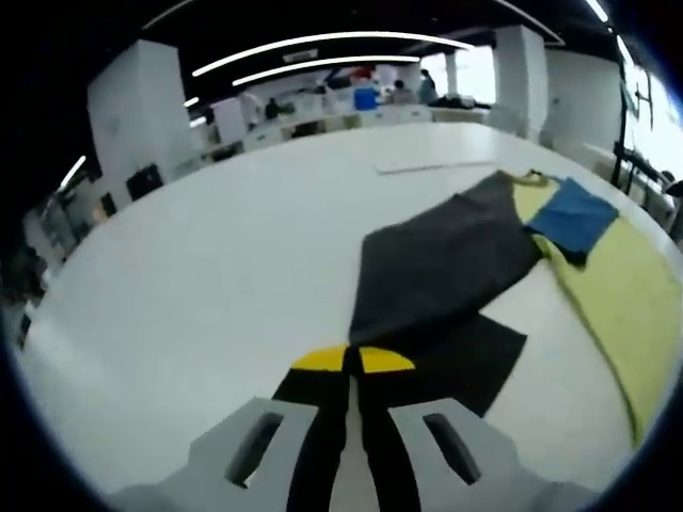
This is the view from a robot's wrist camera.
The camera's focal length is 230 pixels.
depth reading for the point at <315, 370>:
83 mm
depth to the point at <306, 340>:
143 mm
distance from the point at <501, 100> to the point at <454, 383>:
4974 mm
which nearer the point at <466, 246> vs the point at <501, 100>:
the point at <466, 246>
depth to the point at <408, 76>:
4507 mm
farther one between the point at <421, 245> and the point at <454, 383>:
the point at <421, 245>
